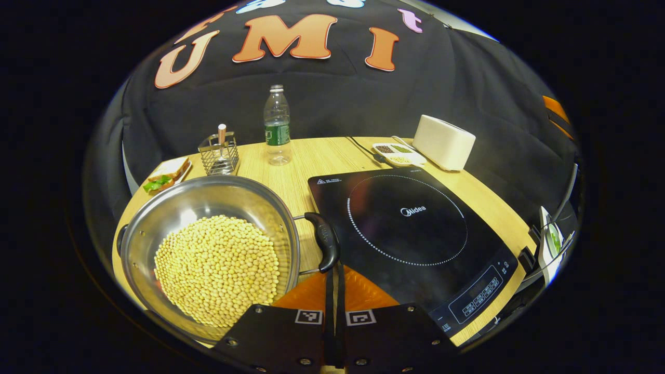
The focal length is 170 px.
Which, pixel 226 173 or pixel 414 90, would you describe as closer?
pixel 226 173

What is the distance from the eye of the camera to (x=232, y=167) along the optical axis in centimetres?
34.2

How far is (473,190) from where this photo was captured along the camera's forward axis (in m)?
0.382

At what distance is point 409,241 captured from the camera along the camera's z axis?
0.588 feet

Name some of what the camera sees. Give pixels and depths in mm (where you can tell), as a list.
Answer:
- wire utensil rack [219,153]
- steel pot [208,208]: 222 mm
- plate [185,172]
- water bottle [276,127]
- black induction cooktop [410,223]: 204 mm
- white toaster [443,141]: 418 mm

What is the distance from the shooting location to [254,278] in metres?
0.156

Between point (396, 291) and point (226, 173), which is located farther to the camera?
point (226, 173)

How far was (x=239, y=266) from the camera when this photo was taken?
16.4cm

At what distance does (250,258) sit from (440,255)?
240 millimetres

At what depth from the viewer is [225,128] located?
24.8cm

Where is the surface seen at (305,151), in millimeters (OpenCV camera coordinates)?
(-86, -137, 502)

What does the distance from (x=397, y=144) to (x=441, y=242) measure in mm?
466

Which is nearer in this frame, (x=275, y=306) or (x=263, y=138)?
(x=275, y=306)

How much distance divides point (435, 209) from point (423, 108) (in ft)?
2.477

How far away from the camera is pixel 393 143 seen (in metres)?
0.611

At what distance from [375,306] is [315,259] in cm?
14.5

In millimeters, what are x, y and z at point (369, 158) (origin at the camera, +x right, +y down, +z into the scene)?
(112, -109, 485)

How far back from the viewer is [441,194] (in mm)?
264
